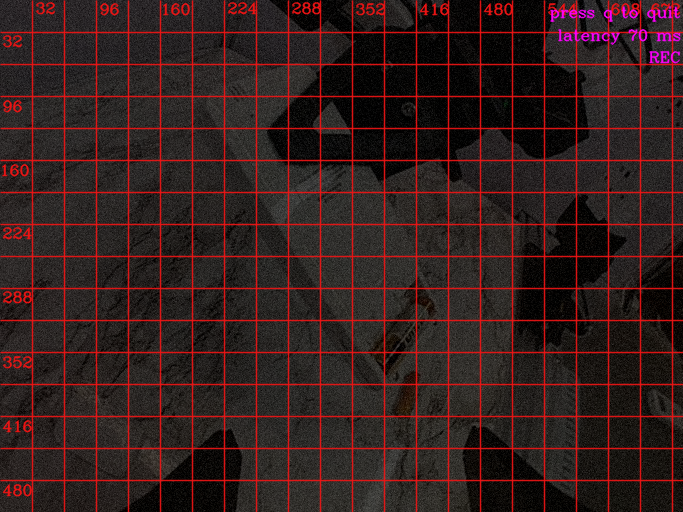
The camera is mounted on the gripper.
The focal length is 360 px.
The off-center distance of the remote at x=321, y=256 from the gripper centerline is 1.1 centimeters left.
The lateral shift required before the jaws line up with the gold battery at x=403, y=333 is 2.3 centimeters right.
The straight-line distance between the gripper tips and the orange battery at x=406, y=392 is 19.8 centimeters.
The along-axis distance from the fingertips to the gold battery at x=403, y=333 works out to 6.4 centimeters.
